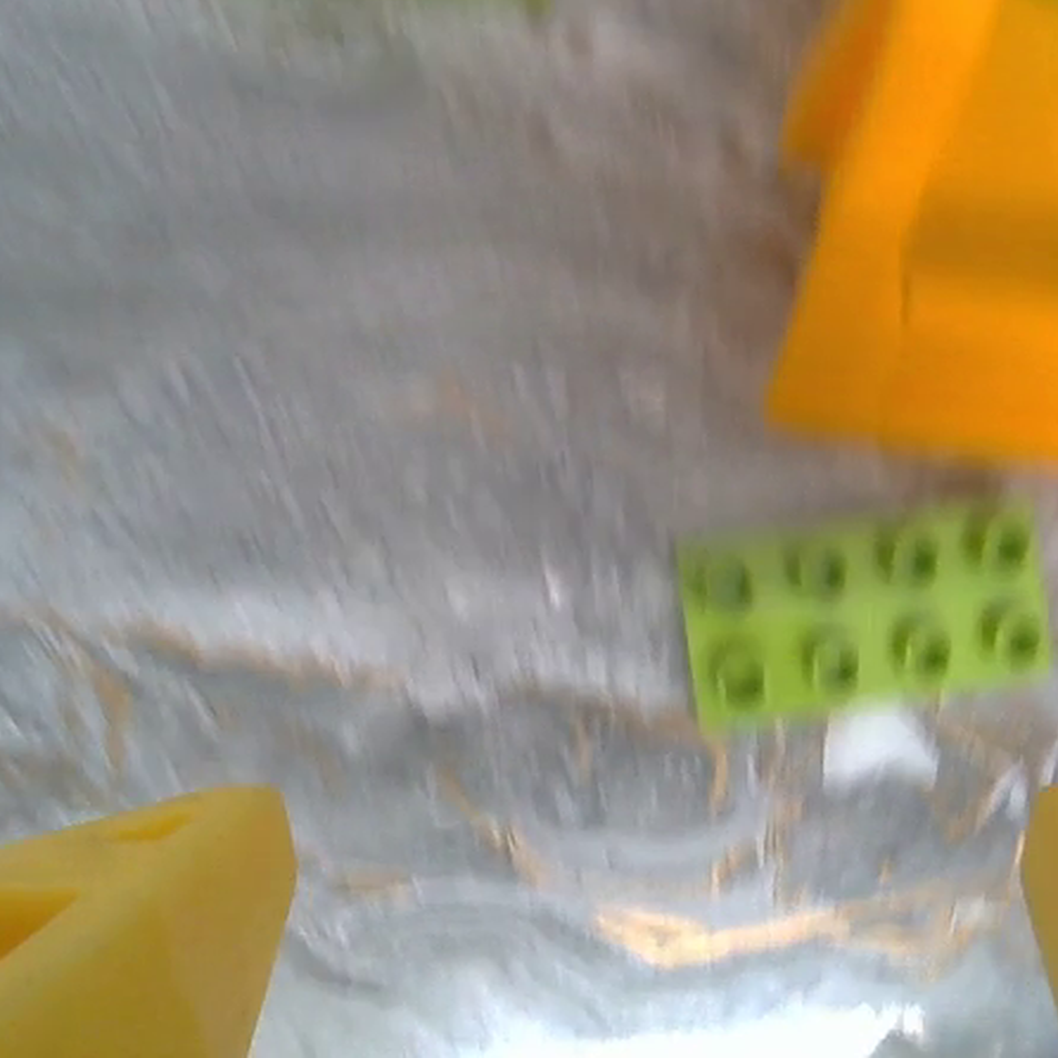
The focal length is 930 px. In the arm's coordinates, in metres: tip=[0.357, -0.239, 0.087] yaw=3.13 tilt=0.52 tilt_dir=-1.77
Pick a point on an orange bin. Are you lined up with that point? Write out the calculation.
Orange bin: at (988, 323)
Spot straight below the gripper: (612, 714)
Error right in the picture ~ 0.048 m
Error up in the picture ~ 0.061 m
Picture right, in the arm's axes = (cos(yaw), sin(yaw)) = (cos(3.13), sin(3.13)) = (-1.000, 0.012)
Picture up, in the arm's axes = (-sin(yaw), cos(yaw)) = (-0.012, -1.000)
Move = error right * picture right + error up * picture up = 0.048 * (-1.000, 0.012) + 0.061 * (-0.012, -1.000) = (-0.049, -0.060) m
Goal = tip + move = (0.357, -0.239) + (-0.049, -0.060) = (0.308, -0.299) m
Length of the move = sqrt((-0.049)**2 + (-0.060)**2) = 0.077 m
Lined up (within 0.02 m)? 0.077 >= 0.02, so no
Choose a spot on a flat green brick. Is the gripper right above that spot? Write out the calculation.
Flat green brick: at (867, 615)
Spot straight below the gripper: (612, 714)
Error right in the picture ~ 0.043 m
Error up in the picture ~ 0.018 m
Picture right, in the arm's axes = (cos(yaw), sin(yaw)) = (cos(3.13), sin(3.13)) = (-1.000, 0.012)
Picture up, in the arm's axes = (-sin(yaw), cos(yaw)) = (-0.012, -1.000)
Move = error right * picture right + error up * picture up = 0.043 * (-1.000, 0.012) + 0.018 * (-0.012, -1.000) = (-0.043, -0.017) m
Goal = tip + move = (0.357, -0.239) + (-0.043, -0.017) = (0.314, -0.256) m
Length of the move = sqrt((-0.043)**2 + (-0.017)**2) = 0.046 m
Lined up (within 0.02 m)? 0.046 >= 0.02, so no
